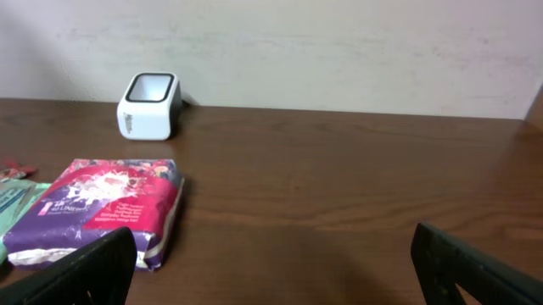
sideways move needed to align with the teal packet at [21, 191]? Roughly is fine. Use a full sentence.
The sideways correction needed to align the end effector with the teal packet at [21, 191] is 28 centimeters left.
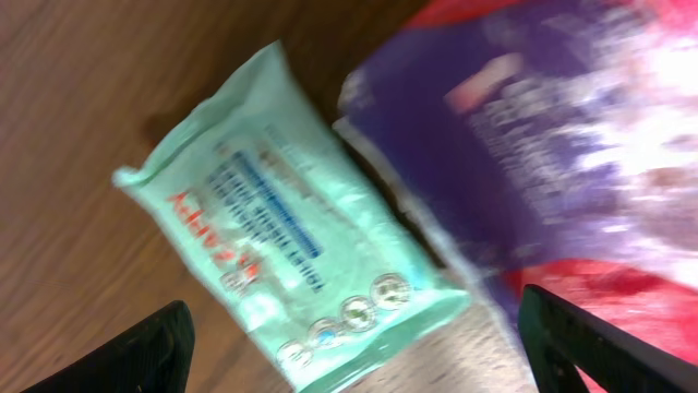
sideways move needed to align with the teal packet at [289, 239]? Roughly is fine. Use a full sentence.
The sideways correction needed to align the end effector with the teal packet at [289, 239] is 2 centimeters left.
